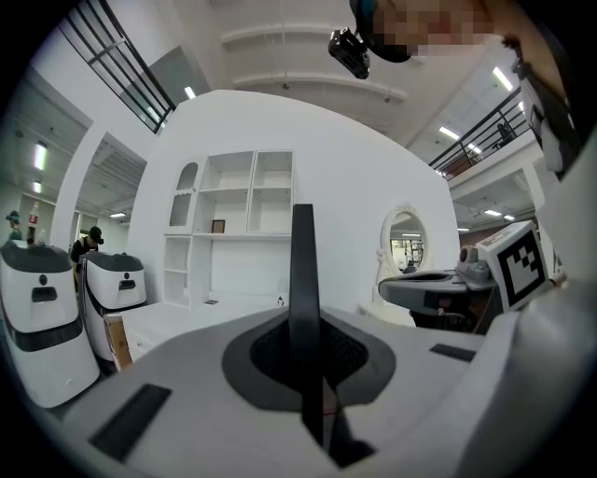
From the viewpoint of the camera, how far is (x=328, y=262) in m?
1.045

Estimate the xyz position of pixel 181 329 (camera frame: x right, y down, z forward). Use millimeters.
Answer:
(-896, 680, 755)

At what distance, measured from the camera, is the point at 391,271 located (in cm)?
100.3

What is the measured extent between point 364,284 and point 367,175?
974 millimetres

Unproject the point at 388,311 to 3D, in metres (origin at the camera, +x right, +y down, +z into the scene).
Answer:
(0.585, 0.486, 0.787)

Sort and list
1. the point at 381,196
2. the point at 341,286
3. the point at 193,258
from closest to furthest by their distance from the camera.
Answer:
the point at 193,258, the point at 341,286, the point at 381,196

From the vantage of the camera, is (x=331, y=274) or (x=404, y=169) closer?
(x=331, y=274)

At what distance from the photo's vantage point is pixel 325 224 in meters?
1.086

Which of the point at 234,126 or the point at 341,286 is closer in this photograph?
the point at 341,286

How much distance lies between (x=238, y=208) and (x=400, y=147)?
1.862 m

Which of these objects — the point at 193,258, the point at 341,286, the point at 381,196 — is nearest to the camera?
the point at 193,258

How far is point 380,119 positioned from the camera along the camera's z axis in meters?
3.109

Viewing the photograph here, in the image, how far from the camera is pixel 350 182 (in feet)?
3.770

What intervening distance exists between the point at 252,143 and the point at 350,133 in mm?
1021

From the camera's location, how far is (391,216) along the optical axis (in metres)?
1.071

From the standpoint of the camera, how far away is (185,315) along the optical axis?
0.776 meters

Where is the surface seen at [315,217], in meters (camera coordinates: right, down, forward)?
(0.118, -0.163, 1.090)

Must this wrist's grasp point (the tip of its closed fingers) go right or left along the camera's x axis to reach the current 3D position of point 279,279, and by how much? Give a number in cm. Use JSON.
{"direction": "left", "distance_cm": 17.0}

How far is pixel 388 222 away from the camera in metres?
1.060

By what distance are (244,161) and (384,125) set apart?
15.539ft

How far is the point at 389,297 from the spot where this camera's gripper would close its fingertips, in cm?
10.8

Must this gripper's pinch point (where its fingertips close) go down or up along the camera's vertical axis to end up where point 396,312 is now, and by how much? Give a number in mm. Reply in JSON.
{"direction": "down", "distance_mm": 432}

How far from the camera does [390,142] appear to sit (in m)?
1.261

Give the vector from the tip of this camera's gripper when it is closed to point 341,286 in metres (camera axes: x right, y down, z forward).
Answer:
(0.307, 0.312, 0.914)

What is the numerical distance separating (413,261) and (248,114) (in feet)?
7.636

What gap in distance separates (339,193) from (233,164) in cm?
91.5

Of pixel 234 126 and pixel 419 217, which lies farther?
pixel 234 126
